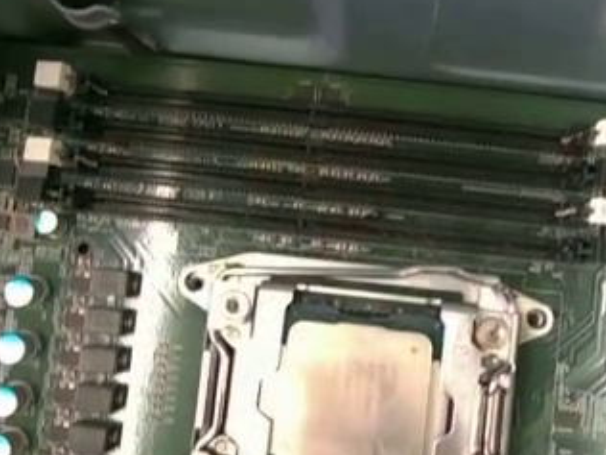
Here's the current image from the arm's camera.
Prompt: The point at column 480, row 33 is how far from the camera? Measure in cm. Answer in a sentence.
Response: The estimated depth of the point at column 480, row 33 from the camera is 17.9cm.

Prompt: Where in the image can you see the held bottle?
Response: I don't see any held bottle in this image.

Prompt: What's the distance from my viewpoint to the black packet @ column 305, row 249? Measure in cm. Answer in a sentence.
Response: I can't answer that: there isn't a black packet in the photo.

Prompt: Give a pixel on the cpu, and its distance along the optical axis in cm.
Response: column 353, row 407, 19.7cm

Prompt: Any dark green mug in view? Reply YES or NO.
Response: NO

